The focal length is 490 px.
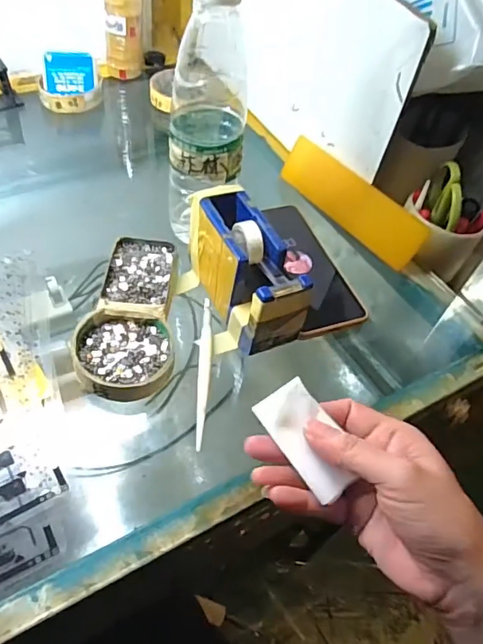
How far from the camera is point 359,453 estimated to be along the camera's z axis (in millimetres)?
269

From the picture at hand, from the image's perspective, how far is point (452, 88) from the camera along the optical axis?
47.2 centimetres

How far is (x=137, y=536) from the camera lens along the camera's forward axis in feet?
1.051

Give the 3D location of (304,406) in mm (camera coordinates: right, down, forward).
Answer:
(37, 51, 292)

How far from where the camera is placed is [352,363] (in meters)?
0.638

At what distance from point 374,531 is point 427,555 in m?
0.033

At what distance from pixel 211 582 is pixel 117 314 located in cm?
81.9

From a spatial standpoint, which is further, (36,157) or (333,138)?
(36,157)

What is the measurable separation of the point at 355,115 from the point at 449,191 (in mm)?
122

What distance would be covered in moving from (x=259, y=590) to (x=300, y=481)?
897 mm

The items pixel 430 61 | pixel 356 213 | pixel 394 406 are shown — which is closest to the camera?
pixel 394 406

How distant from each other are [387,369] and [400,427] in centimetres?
35.8

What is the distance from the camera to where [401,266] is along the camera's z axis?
516 mm

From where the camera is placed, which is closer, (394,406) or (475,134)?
(394,406)

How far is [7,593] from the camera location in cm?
28.7

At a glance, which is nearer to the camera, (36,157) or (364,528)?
(364,528)

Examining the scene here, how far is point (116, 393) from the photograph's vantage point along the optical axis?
37.2 centimetres

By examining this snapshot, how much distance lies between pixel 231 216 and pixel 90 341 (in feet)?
0.548

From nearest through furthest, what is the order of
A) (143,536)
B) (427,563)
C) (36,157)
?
(427,563)
(143,536)
(36,157)

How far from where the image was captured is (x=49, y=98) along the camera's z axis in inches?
24.69

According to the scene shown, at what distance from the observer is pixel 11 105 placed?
625 mm

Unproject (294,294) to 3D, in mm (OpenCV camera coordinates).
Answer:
(39, -19, 369)

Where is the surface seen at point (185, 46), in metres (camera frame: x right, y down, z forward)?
(-0.044, -0.211, 0.385)
